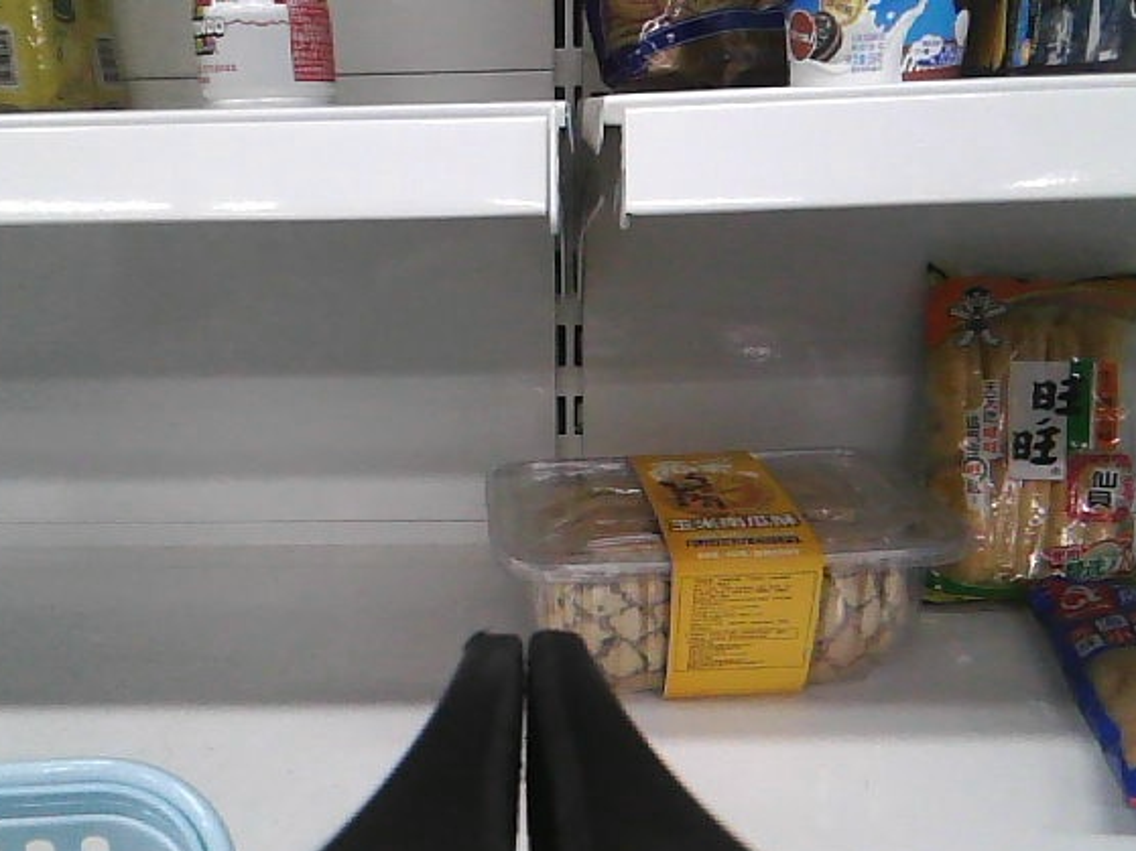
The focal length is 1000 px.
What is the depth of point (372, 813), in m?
0.078
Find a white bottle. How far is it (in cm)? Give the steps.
Pixel: (263, 49)
Opposite edges: (198, 53), (332, 53)
Apparent size = 332 - 198 = 134 px
Real size ~ 4.9 cm
Depth = focal length * real size / apparent size = 1000 * 4.9 / 134 = 36.6 cm
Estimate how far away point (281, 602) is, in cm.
64.9
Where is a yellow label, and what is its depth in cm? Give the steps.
Pixel: (740, 543)
Opposite edges: (673, 579), (822, 558)
Apparent size = sqrt((822 - 673)**2 + (579 - 558)**2) = 150 px
Real size ~ 7.1 cm
Depth = focal length * real size / apparent size = 1000 * 7.1 / 150 = 47.3 cm
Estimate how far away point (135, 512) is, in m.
0.728
